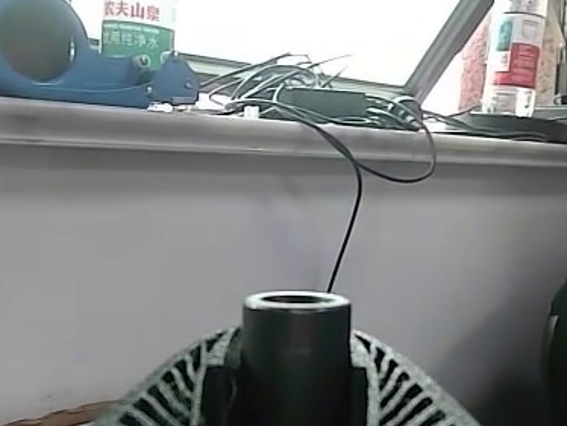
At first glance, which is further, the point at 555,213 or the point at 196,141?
the point at 555,213

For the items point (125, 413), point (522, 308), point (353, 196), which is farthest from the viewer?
point (522, 308)

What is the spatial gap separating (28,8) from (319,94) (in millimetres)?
275

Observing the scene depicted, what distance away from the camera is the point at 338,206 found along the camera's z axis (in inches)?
26.02

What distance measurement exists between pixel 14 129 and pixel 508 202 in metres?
0.584

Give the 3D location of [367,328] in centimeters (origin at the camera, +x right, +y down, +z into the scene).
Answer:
(8.5, 11.7, 69.3)

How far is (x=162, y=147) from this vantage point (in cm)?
52.6

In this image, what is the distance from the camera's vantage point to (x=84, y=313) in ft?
1.686

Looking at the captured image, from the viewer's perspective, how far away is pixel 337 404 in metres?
0.121

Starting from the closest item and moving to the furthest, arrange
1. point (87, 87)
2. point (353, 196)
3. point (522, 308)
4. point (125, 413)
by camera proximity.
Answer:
point (125, 413) → point (87, 87) → point (353, 196) → point (522, 308)

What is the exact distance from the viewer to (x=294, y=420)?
4.69 inches

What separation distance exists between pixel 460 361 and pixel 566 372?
0.134 m

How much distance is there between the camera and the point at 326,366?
0.120 m

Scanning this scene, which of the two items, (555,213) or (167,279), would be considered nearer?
(167,279)

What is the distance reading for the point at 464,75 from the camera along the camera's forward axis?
977mm

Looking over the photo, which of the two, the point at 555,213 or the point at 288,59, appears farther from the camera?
the point at 555,213

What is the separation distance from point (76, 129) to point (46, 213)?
0.064 m

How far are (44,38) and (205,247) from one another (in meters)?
0.198

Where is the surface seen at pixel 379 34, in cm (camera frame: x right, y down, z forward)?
(12.1, -22.4, 87.0)

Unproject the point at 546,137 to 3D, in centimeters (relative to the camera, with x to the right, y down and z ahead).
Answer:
(34.4, -9.9, 89.5)

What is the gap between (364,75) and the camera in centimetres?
87.1

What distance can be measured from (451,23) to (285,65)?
1.120 feet

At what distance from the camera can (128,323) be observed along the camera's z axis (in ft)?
1.754
